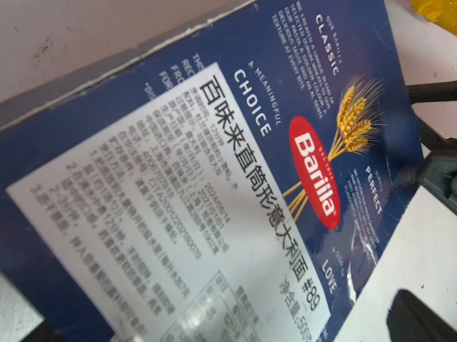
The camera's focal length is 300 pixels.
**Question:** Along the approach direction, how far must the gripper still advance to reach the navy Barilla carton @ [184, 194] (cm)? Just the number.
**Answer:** 1.2

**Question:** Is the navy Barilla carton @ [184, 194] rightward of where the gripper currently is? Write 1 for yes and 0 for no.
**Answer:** 0

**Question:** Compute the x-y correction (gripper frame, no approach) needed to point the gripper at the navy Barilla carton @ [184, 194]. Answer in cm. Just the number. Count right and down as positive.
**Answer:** (-1.6, -3.4)

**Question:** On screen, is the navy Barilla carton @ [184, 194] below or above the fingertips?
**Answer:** above

